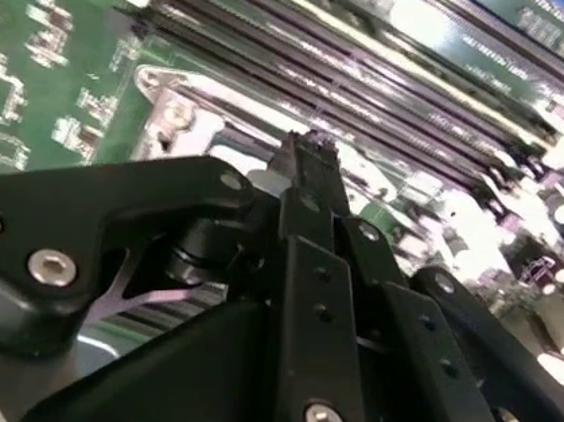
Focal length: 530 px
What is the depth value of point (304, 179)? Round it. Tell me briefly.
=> It's 5 inches away.
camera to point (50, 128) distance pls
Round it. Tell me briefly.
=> About 7 inches from the camera.
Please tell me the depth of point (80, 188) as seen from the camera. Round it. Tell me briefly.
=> 3 inches or so.
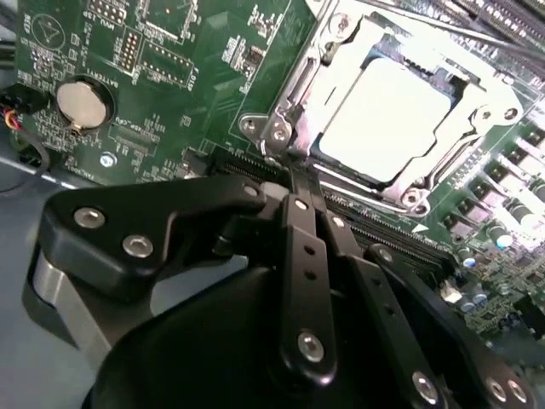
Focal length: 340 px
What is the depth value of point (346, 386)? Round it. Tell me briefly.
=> It's 3 inches away.
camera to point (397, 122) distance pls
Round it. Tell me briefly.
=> About 5 inches from the camera.
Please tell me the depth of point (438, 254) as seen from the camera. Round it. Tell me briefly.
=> 7 inches or so.
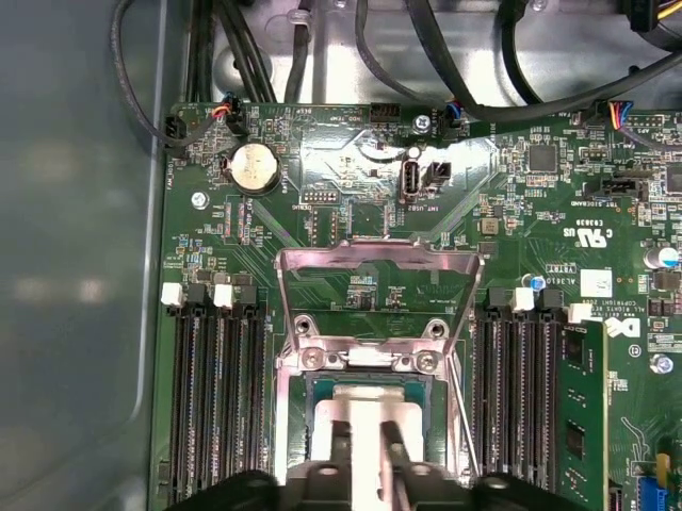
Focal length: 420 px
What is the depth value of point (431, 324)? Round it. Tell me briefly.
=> It's 7 inches away.
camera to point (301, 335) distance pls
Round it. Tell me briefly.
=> About 7 inches from the camera.
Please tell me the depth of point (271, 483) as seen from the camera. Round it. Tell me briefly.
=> 4 inches or so.
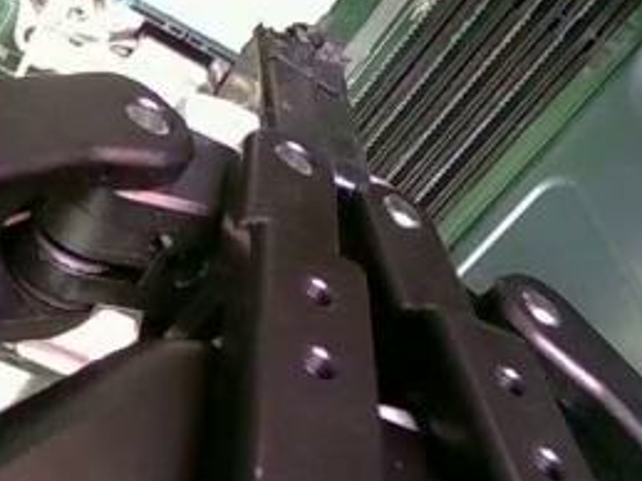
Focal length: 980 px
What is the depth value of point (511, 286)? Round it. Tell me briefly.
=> It's 5 inches away.
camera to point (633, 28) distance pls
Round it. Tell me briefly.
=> About 9 inches from the camera.
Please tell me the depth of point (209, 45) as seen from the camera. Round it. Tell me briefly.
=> 8 inches or so.
